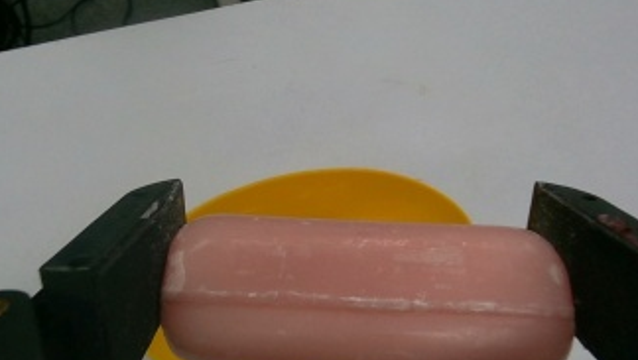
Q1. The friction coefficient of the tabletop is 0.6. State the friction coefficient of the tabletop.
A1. 0.6

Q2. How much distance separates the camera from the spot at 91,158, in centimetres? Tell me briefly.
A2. Approximately 23.8 centimeters.

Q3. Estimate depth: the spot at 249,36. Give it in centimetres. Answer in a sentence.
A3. The depth is 29.8 centimeters.

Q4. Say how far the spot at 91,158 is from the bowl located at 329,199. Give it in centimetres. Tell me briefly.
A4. Approximately 14.6 centimeters.

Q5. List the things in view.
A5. Gripper jaws, pink bar, yellow dish, white table, dark cables.

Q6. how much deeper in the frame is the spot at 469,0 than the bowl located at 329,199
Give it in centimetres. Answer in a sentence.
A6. My estimate is 15.2 centimeters.

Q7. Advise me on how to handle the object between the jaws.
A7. Grip it firmly but gently, as its smooth surface could slip.

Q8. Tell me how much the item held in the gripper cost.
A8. Can't tell from the photo.

